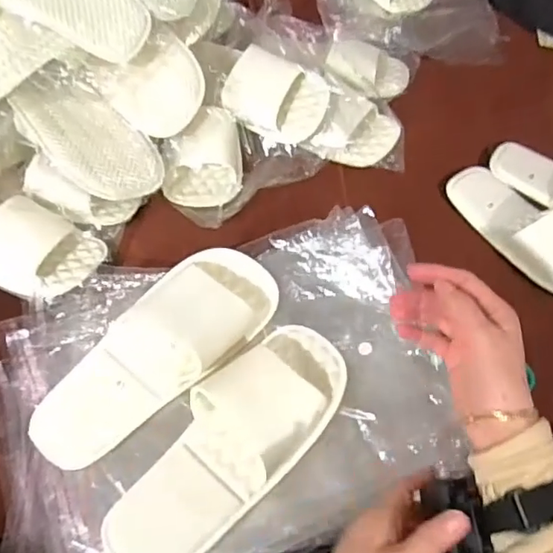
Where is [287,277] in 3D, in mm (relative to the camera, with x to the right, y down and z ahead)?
(14, 3, 594)

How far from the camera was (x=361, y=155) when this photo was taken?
2.380 ft

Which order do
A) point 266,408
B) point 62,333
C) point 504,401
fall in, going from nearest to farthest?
point 504,401
point 266,408
point 62,333

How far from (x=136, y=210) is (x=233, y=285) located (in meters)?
0.173

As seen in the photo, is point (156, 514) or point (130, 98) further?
point (130, 98)

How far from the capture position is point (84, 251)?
0.643m

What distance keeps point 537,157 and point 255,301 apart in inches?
16.94

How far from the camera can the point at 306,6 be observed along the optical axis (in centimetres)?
95.6

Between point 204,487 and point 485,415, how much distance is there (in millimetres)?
264

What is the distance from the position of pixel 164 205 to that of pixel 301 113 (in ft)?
0.687

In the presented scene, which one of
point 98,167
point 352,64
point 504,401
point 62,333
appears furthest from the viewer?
point 352,64

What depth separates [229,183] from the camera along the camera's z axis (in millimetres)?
700

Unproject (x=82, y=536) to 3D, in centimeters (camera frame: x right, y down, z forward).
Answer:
(-16.8, 22.8, 46.9)

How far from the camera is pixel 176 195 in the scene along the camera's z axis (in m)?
0.689

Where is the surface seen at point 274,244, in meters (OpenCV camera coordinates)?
(0.000, -0.034, 0.605)

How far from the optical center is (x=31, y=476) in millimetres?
503

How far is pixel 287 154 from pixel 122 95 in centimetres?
20.6

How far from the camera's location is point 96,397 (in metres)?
0.528

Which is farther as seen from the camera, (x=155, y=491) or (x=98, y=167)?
(x=98, y=167)

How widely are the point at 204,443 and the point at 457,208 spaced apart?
1.403 ft

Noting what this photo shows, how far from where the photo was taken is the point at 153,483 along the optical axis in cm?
48.9

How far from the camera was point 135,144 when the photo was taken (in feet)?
2.146
